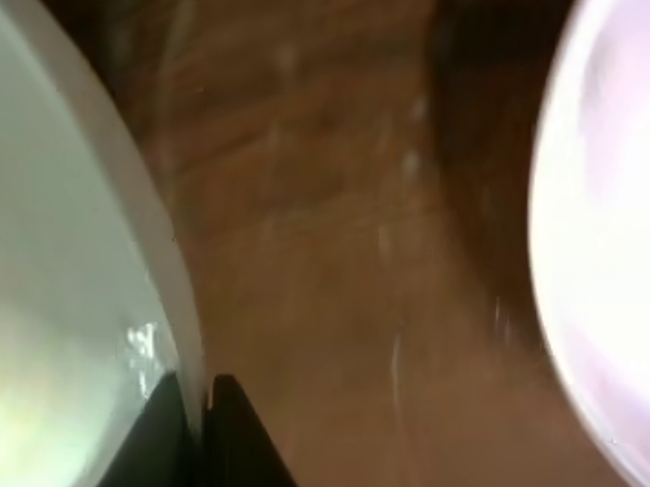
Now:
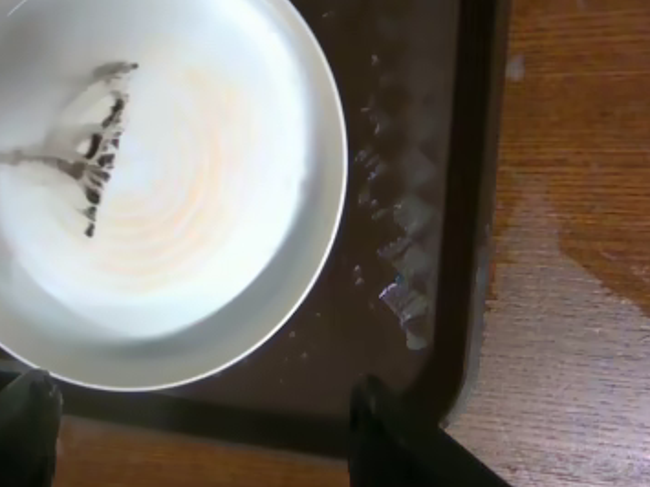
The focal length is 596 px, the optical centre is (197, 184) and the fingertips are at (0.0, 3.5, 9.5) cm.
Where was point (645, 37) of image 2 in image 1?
[293, 255]
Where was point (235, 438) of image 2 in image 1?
out of view
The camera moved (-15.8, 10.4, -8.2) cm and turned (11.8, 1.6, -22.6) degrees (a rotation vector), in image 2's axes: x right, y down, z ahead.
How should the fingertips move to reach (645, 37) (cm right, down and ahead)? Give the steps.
In image 1: (293, 255)
Lens distortion: small
With the camera's turn undone = (293, 255) rotated by (-11.8, -1.6, 22.6) degrees = (220, 411)
Shift in x = 220 - 645 = -425 px
Pixels from centre = 220 - 197 = 23 px
Depth = (focal length * move right - pixels from centre * move ahead) / shift = (596 * (-15.8) - 23 * (-8.2)) / (-425) = (-9416.8 - (-188.6)) / (-425) = -9228.2 / (-425) = 21.7 cm
Right of the camera: about 16.5 cm
Down from the camera: about -5.4 cm
Offset = (right, down, depth) - fingertips = (16.5, -5.4, 21.7) - (0.0, 3.5, 9.5) = (16.5, -8.9, 12.2) cm
Would closing now pinch that exact spot? no
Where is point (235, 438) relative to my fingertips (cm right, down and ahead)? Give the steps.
In image 1: out of view, so can't triangulate
Depth: about 24.6 cm
Right of the camera = (x - centre x) * depth / focal length = (235 - 197) * 24.6 / 596 = 1.6 cm
Down from the camera = (y - centre y) * depth / focal length = (438 - 184) * 24.6 / 596 = 10.5 cm
Offset = (right, down, depth) - fingertips = (1.6, 10.5, 24.6) - (0.0, 3.5, 9.5) = (1.6, 7.0, 15.1) cm
Would closing now pinch that exact spot? no
